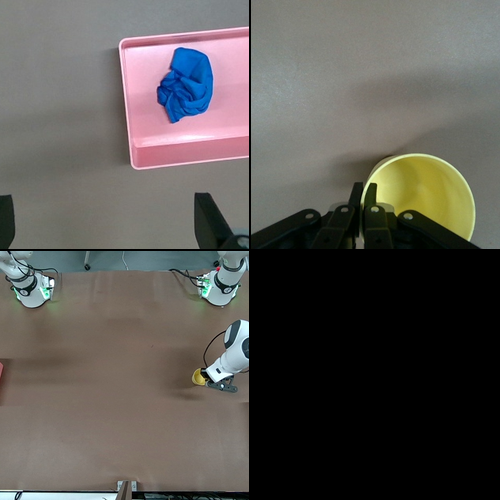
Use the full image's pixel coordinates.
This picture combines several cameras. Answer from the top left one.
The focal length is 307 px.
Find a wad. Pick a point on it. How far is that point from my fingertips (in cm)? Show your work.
Where the fingertips would meet: pixel (104, 199), depth ≈ 16.4 cm
Wad: pixel (188, 84), depth ≈ 58.6 cm
Forward = object depth − fingertip depth = 58.6 − 16.4 = 42.2 cm
Right of the fingertips ≈ 13.3 cm
Down from the fingertips ≈ -6.7 cm
Total distance = √(forward² + right² + down²) = √(42.2² + 13.3² + (-6.7)²) = 44.8 cm
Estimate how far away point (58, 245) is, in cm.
68.0
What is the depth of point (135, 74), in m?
0.636
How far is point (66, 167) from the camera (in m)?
0.659
